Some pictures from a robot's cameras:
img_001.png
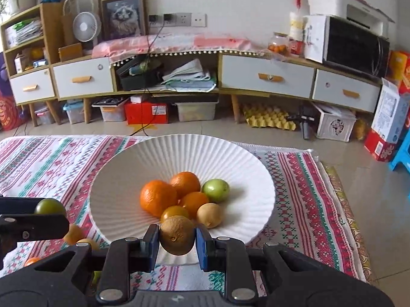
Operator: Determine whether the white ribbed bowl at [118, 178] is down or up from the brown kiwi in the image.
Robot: Up.
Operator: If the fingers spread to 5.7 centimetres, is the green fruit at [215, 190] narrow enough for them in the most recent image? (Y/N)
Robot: Y.
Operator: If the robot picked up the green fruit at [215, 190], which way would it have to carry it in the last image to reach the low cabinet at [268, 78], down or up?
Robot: Up.
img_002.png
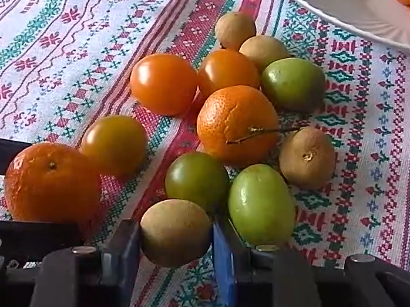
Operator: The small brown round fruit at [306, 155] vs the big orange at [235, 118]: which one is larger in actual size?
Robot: The big orange.
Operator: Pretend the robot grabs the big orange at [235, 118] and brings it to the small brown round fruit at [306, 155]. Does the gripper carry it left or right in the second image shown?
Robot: Right.
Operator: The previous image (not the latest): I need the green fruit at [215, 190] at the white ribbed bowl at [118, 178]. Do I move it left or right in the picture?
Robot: Left.
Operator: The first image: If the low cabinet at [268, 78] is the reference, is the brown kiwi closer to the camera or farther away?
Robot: Closer.
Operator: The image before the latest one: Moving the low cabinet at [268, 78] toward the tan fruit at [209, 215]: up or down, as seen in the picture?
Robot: Down.
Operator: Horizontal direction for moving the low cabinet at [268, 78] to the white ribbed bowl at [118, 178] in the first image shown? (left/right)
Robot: Left.
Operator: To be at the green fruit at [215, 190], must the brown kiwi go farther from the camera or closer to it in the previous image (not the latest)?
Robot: Farther.
